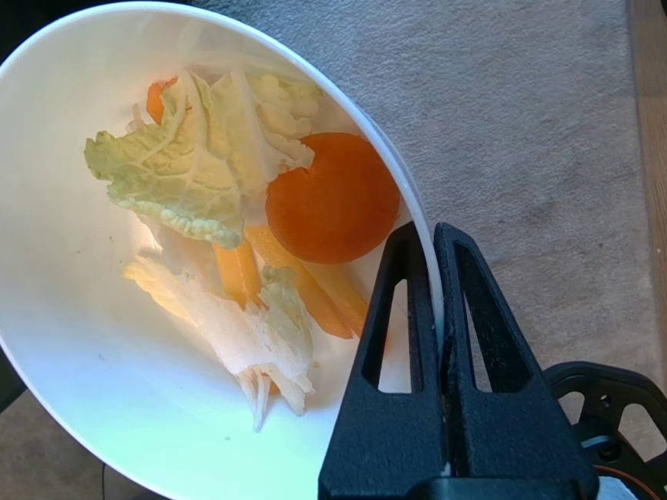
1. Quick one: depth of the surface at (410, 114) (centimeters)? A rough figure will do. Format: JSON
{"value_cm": 71}
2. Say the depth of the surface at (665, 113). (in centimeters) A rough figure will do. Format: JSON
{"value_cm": 67}
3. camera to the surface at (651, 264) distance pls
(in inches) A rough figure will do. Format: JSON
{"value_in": 28}
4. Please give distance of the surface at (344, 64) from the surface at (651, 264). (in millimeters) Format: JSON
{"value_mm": 556}
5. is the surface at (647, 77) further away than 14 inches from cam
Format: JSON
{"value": true}
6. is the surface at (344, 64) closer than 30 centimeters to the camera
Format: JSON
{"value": false}
